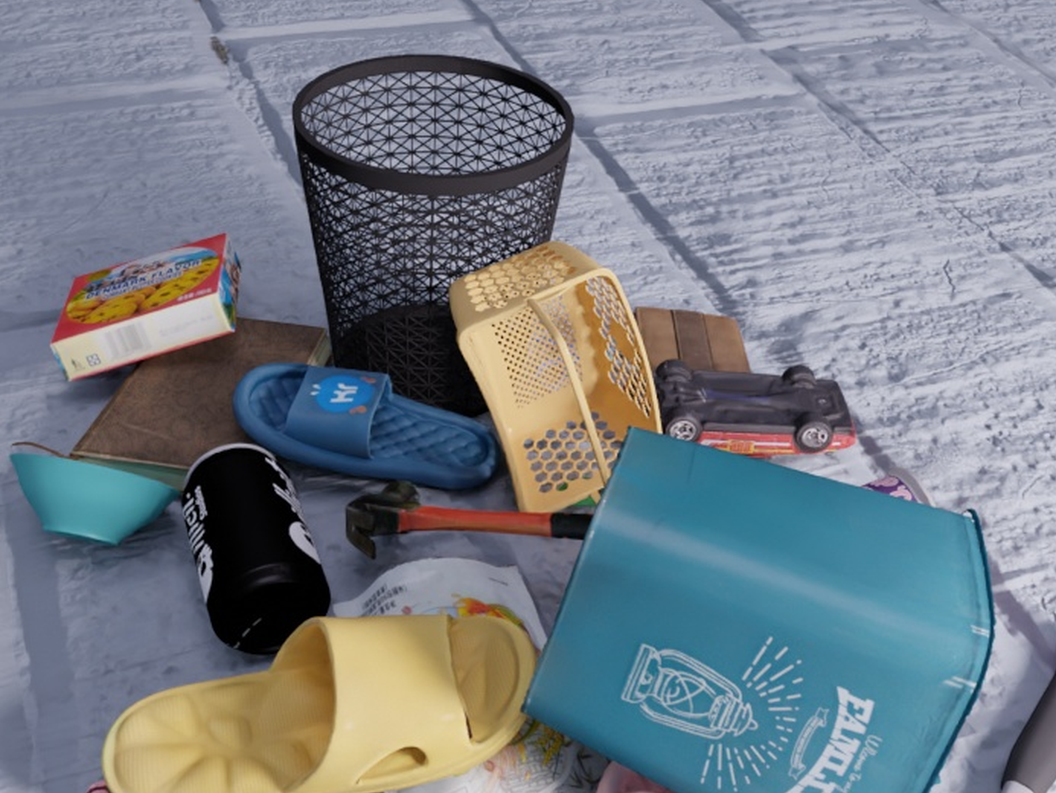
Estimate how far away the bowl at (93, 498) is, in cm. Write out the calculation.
Edge pixels: (10, 461), (177, 495)
Actual span ≈ 12.2 cm
Apparent span = √((177 − 10)² + (495 − 461)²) = 170 px
Focal length ≈ 1400 px
Distance from the camera = focal length × actual span / apparent span = 1400 × 12.2 / 170 = 100.5 cm
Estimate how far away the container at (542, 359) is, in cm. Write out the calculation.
Edge pixels: (507, 257), (595, 498)
Actual span ≈ 19.0 cm
Apparent span = √((595 − 507)² + (498 − 257)²) = 257 px
Distance from the camera = focal length × actual span / apparent span = 1400 × 19.0 / 257 = 103.5 cm
